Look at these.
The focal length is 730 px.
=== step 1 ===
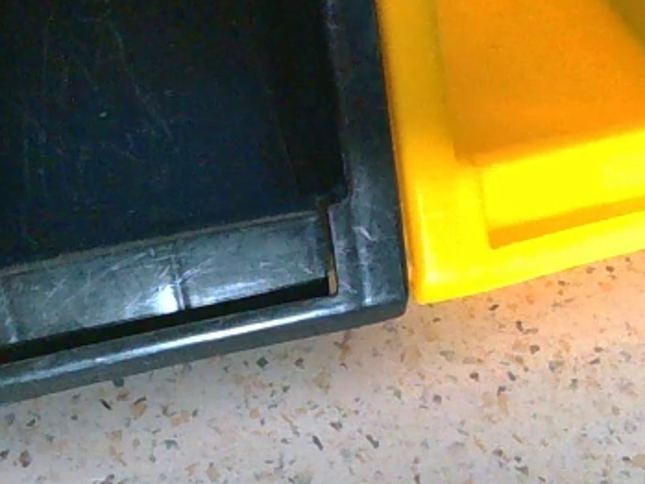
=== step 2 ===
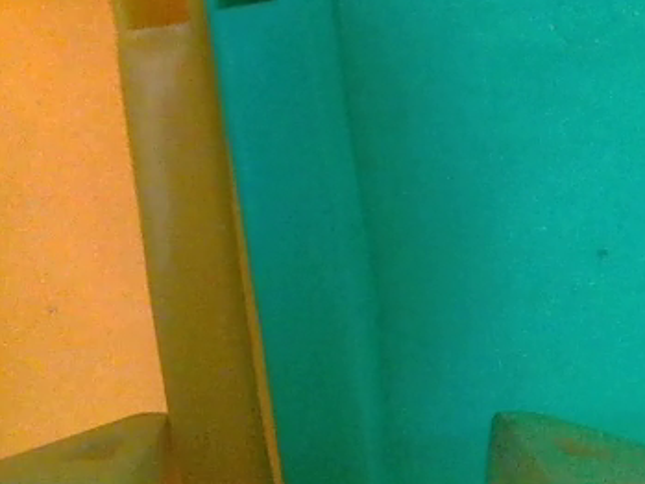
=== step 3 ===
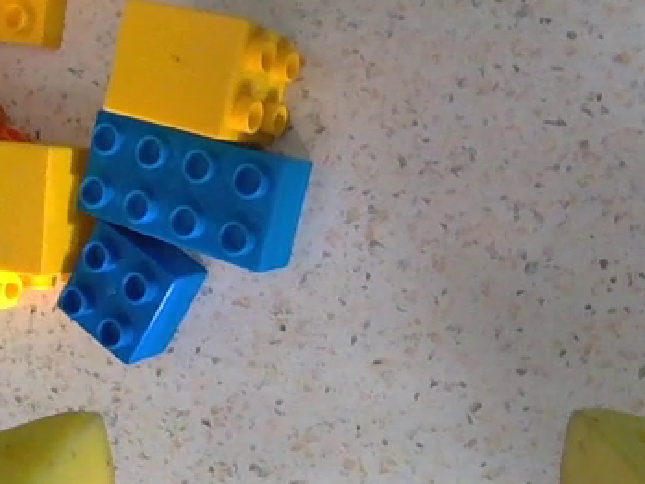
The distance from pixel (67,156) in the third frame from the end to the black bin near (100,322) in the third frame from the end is eight centimetres.
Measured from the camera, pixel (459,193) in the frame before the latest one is fourteen centimetres away.
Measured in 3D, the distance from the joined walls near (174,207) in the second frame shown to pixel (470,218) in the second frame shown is eight centimetres.
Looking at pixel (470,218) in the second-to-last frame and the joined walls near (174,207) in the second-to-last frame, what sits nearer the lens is the joined walls near (174,207) in the second-to-last frame.
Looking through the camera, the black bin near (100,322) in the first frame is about fourteen centimetres away.
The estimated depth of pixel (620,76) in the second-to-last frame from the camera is thirteen centimetres.
